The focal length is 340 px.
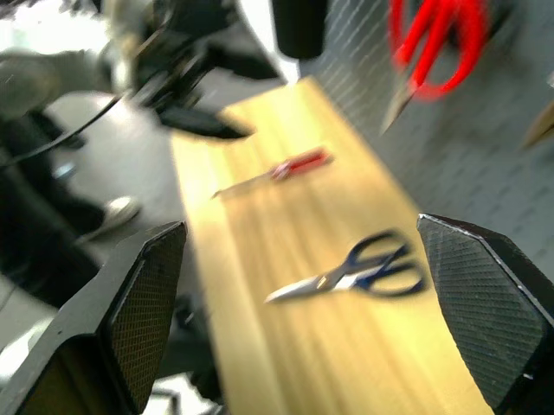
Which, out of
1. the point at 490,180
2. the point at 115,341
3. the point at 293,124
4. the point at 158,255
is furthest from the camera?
the point at 293,124

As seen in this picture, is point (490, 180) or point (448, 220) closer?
point (448, 220)

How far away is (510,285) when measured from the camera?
0.065m

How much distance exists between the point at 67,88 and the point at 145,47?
11.2cm

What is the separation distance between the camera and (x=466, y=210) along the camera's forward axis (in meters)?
0.343

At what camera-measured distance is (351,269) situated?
393 millimetres

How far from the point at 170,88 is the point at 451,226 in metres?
0.246

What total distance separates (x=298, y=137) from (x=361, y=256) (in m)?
0.235

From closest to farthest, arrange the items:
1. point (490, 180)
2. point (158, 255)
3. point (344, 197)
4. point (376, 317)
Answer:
1. point (158, 255)
2. point (490, 180)
3. point (376, 317)
4. point (344, 197)

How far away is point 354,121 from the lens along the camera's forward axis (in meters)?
0.525

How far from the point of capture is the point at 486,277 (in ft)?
0.237

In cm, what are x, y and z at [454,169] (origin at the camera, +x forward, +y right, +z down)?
(33.3, 17.9, -3.7)

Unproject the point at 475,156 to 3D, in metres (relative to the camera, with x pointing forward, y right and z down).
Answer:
(0.300, 0.179, -0.044)

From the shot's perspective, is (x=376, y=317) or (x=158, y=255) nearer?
(x=158, y=255)

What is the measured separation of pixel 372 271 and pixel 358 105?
24.5 centimetres

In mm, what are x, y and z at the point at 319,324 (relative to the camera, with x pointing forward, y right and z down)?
(365, 50, 127)

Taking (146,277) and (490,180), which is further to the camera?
(490,180)

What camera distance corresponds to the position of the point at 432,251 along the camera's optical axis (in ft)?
0.318

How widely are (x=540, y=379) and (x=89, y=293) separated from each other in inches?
3.39

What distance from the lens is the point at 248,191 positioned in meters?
0.503

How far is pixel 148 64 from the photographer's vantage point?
0.266 m

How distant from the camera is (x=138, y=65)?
0.266m

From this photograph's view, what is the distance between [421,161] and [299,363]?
25.8 cm
